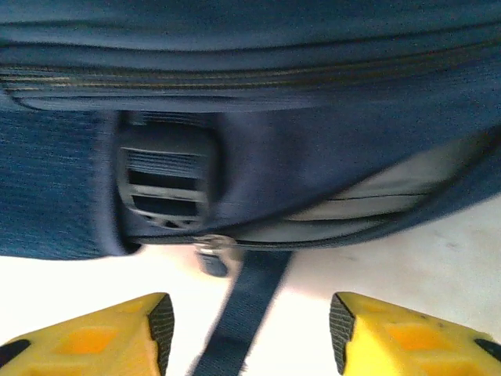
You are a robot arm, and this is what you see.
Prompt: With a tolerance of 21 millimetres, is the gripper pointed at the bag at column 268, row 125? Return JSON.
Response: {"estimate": false}

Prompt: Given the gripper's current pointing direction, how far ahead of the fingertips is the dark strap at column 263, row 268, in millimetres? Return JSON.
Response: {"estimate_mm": 62}

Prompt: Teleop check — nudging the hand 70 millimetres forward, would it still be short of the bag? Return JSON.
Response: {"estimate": false}

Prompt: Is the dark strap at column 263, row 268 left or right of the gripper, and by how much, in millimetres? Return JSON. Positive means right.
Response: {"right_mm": 6}

